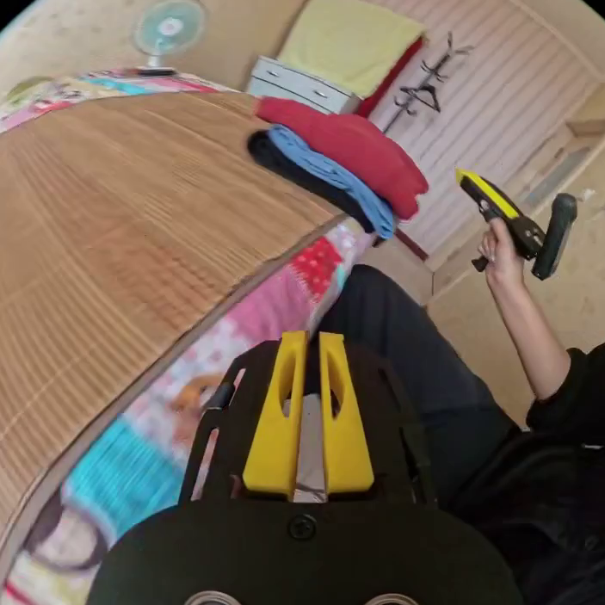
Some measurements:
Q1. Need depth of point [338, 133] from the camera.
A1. Around 42.4 cm

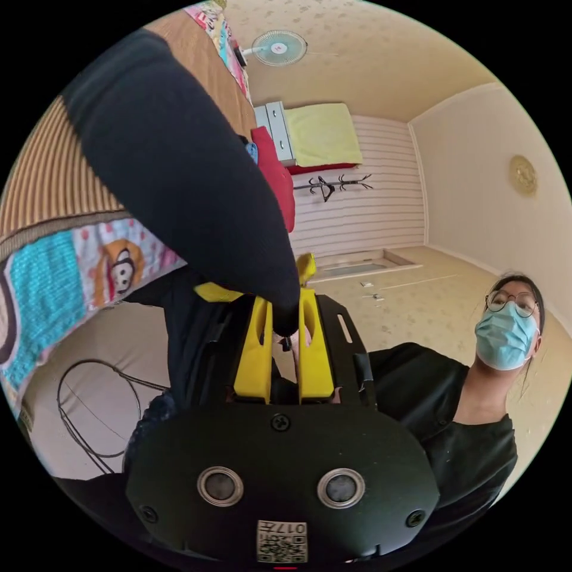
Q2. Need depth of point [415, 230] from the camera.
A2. Around 240.2 cm

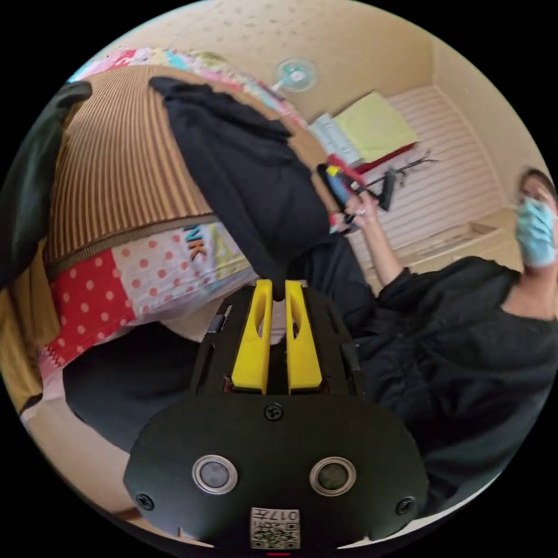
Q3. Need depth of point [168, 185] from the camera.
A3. Around 16.2 cm

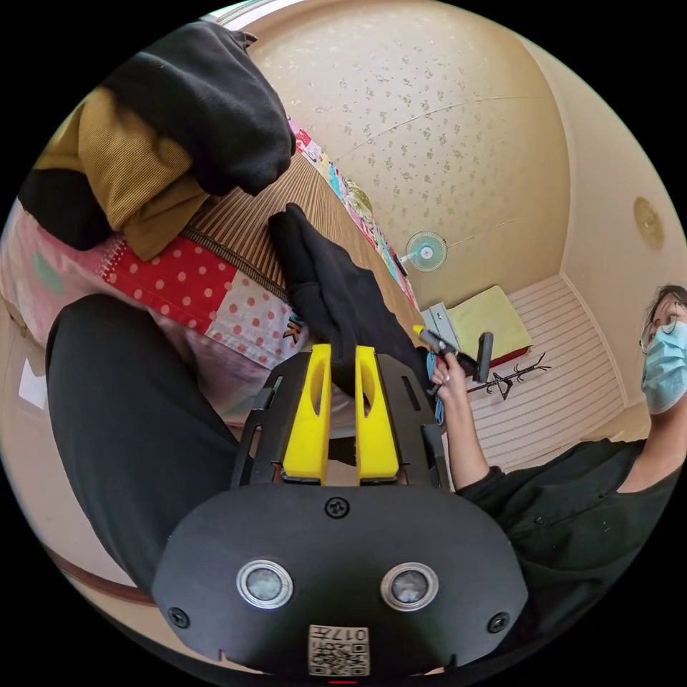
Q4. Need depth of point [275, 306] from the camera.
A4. Around 23.4 cm

